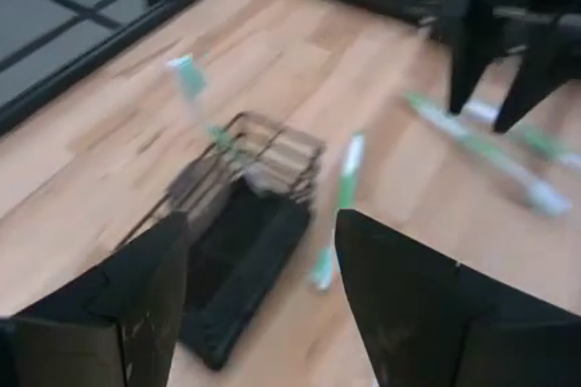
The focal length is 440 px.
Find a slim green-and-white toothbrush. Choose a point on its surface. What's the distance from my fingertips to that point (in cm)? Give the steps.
Where the fingertips would meet: pixel (267, 228), depth ≈ 11.0 cm
Slim green-and-white toothbrush: pixel (548, 201), depth ≈ 39.2 cm
Ahead = object depth − fingertip depth = 39.2 − 11.0 = 28.2 cm
Right of the fingertips ≈ 28.2 cm
Down from the fingertips ≈ 2.5 cm
Distance = √(ahead² + right² + down²) = √(28.2² + 28.2² + 2.5²) = 40.0 cm
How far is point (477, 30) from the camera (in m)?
0.314
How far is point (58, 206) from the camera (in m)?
0.417
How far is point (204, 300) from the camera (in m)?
0.339
